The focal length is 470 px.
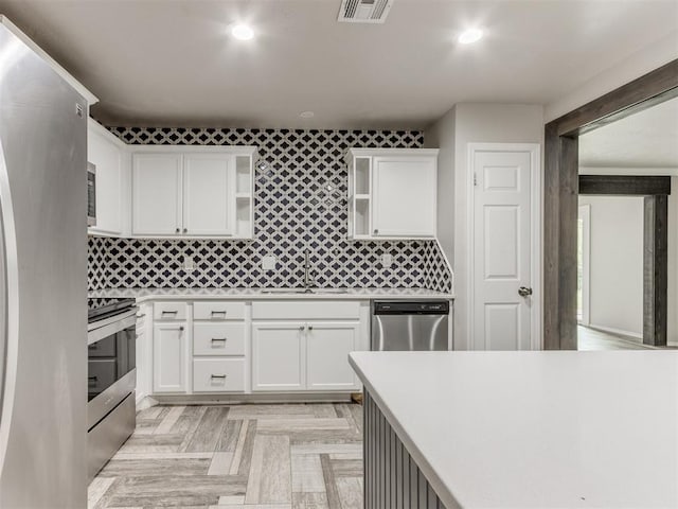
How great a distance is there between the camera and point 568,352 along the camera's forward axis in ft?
4.75

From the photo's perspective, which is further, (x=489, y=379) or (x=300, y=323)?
(x=300, y=323)

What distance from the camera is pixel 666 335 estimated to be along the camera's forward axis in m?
6.58

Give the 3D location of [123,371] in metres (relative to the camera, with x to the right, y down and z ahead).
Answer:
(-1.31, 0.71, 2.84)

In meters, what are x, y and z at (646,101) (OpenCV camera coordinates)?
(1.78, -0.89, 2.71)

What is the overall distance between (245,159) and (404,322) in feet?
6.43

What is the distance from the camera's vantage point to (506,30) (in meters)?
2.45

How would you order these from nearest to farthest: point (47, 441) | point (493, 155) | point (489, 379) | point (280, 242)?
point (489, 379) < point (47, 441) < point (493, 155) < point (280, 242)

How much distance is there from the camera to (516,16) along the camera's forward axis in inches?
90.8

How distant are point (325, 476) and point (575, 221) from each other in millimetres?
2545

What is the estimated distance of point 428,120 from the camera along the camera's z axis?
13.3 ft

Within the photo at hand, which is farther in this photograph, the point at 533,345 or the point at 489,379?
the point at 533,345

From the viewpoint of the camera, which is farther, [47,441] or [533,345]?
[533,345]

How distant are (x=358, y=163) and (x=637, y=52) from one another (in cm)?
217

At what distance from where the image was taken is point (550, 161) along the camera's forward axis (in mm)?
3582

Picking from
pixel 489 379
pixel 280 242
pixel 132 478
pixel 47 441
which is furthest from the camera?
pixel 280 242

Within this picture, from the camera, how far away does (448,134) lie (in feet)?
12.4

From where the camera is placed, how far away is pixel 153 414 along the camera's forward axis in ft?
11.4

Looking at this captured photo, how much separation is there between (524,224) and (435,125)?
1.18 metres

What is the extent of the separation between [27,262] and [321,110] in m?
2.86

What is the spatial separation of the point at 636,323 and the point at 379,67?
636 centimetres

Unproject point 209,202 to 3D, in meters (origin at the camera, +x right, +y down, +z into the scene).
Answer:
(-1.09, -0.44, 3.93)

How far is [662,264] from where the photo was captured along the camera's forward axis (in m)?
6.62
